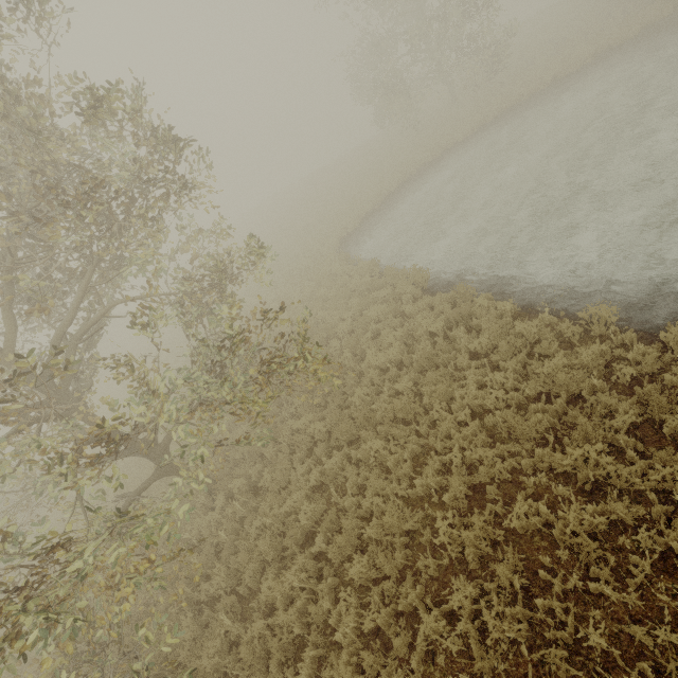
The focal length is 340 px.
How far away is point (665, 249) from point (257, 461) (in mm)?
11770

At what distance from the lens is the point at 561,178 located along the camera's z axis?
12492mm

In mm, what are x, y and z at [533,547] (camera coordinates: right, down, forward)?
(3040, 3255, 5301)

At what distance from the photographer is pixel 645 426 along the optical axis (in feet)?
18.4

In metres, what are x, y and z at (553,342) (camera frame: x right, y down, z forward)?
(4.63, 0.08, 7.31)

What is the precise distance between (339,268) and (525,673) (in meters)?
14.1

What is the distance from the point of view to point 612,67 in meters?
16.5

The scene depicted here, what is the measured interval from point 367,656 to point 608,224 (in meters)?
11.7

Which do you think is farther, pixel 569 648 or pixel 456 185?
pixel 456 185

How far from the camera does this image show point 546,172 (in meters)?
13.4

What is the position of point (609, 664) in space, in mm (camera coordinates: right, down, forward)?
(3287, 3956, 4117)

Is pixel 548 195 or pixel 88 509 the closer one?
pixel 88 509

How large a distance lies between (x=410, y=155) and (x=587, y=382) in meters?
23.1

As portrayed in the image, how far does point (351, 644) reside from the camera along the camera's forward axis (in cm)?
565

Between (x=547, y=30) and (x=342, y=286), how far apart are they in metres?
29.4

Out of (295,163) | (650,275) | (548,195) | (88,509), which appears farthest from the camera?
(295,163)

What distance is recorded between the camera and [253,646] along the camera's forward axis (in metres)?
6.12

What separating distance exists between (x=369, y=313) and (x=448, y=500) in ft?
22.6

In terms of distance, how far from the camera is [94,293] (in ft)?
28.6

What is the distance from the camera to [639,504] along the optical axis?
4.97 metres

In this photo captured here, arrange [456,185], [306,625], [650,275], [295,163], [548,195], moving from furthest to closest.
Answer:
[295,163] > [456,185] > [548,195] > [650,275] > [306,625]

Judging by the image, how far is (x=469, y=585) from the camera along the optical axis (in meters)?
5.21

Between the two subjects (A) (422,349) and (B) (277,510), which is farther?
(A) (422,349)
